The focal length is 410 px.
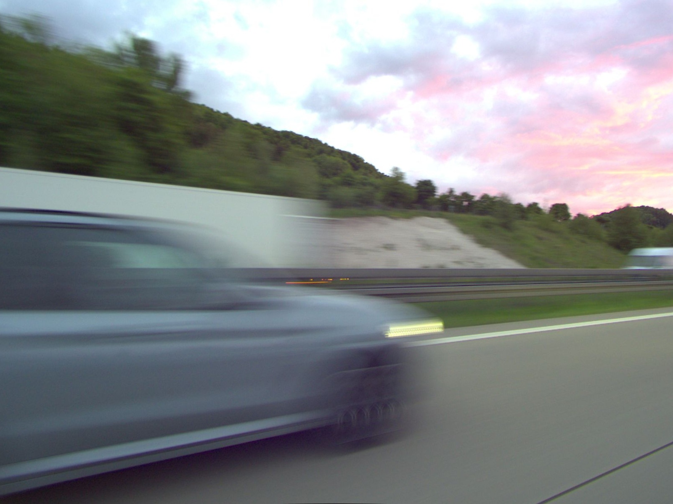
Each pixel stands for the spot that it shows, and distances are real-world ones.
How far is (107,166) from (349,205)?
36168mm

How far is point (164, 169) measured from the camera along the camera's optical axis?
44878mm

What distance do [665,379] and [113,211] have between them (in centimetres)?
1454

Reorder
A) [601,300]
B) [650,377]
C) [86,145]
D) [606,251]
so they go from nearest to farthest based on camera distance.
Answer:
[650,377], [601,300], [86,145], [606,251]

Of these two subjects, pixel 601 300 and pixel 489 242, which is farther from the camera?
pixel 489 242

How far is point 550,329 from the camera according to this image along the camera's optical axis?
8732mm

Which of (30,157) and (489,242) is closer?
(30,157)

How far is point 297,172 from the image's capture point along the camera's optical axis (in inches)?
1950

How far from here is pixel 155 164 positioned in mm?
43826

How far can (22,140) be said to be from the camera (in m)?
36.3

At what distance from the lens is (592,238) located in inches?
3118

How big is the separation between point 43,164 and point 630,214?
3571 inches

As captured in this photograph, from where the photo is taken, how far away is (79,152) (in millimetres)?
37568

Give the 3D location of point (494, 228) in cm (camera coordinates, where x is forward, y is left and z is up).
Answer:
(6701, -2560, 369)

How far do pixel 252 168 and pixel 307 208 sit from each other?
37.6m

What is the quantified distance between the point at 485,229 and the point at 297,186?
31.9 meters

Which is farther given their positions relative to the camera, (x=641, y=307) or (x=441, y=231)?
(x=441, y=231)

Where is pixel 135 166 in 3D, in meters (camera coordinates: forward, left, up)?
(37.21, 18.02, 7.36)

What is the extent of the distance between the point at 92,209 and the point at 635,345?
1478cm

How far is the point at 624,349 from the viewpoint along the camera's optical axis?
692cm

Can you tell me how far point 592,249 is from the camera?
7195cm

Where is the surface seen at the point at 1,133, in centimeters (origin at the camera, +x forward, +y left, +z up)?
(3495, 2817, 955)

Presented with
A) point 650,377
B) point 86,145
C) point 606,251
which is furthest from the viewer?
point 606,251
